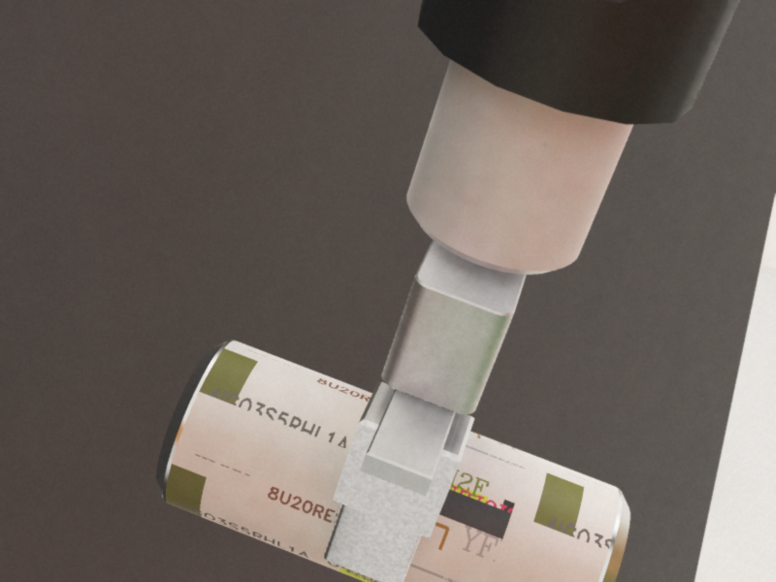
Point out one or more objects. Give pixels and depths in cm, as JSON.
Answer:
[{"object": "can", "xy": [291, 452], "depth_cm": 33.8}]

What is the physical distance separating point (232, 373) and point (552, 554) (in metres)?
0.104

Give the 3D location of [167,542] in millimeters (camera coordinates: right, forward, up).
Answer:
(-90, 490, -103)

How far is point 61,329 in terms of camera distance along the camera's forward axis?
0.409 meters

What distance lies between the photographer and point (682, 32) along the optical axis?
10.02 inches

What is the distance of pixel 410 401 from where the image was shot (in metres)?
0.294

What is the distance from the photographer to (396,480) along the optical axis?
274 millimetres

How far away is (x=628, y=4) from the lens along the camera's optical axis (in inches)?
9.70

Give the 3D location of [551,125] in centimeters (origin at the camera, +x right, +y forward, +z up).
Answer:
(3.7, 27.2, 3.8)

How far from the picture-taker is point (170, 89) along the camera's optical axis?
0.416 meters

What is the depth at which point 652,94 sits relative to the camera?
0.857 ft

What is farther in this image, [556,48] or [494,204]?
[494,204]

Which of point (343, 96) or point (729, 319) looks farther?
point (729, 319)

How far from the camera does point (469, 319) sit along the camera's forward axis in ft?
0.924

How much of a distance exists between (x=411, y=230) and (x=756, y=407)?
223.3cm

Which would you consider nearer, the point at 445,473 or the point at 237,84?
the point at 445,473

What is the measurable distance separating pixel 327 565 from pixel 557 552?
0.068 m

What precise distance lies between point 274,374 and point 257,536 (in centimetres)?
4.8
